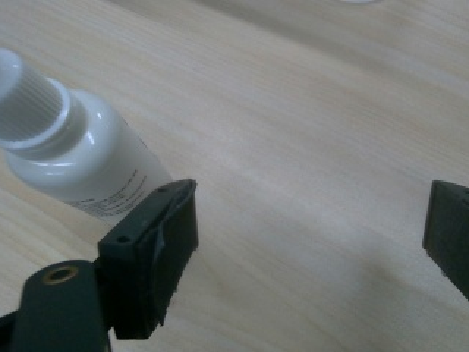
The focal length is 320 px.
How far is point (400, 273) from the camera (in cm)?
12.3
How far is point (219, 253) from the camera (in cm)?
12.6
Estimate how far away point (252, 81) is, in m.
0.154
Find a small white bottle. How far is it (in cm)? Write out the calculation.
Location: (79, 157)
Endpoints: (32, 185), (81, 91)
Span in the image = sqrt((81 - 32)**2 + (185 - 91)**2) = 106 px
Real span ~ 2.8 cm
Distance from the camera = focal length * real span / span in the image = 320 * 2.8 / 106 = 8.5 cm
